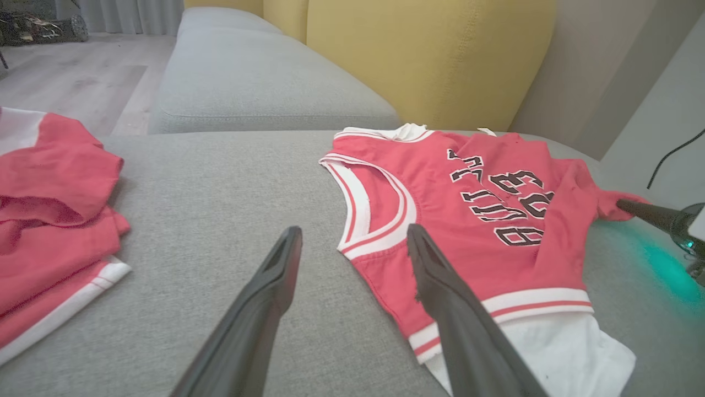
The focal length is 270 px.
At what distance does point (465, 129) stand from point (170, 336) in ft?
2.419

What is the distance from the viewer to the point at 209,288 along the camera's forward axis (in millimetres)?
171

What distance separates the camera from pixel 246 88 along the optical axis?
0.562m

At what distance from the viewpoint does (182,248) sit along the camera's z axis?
19.0cm

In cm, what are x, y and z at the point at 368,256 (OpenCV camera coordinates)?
(1.1, 3.4, 19.9)

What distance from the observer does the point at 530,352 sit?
17.3 cm

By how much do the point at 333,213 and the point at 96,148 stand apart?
216 mm

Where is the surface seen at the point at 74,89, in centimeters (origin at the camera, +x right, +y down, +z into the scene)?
(-143.1, -62.4, 129.9)

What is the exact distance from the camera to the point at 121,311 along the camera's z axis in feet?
0.495

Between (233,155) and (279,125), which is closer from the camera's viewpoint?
(233,155)

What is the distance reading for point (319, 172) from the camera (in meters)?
0.295

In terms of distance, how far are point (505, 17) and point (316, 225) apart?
0.632m

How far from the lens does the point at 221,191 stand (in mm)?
246

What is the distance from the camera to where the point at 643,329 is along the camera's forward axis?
0.212 metres

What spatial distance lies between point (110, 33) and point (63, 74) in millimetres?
1517

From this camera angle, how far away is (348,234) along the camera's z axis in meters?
0.221

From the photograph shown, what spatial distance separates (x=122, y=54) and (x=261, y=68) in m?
2.120

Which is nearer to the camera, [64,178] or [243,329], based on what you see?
[243,329]

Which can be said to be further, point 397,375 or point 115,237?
point 115,237

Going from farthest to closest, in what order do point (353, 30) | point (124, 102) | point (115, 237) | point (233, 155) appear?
1. point (124, 102)
2. point (353, 30)
3. point (233, 155)
4. point (115, 237)

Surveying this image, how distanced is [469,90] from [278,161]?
535mm

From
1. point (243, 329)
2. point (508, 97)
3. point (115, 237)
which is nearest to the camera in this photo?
point (243, 329)

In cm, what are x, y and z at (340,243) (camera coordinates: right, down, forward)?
(-1.0, 2.6, 21.5)
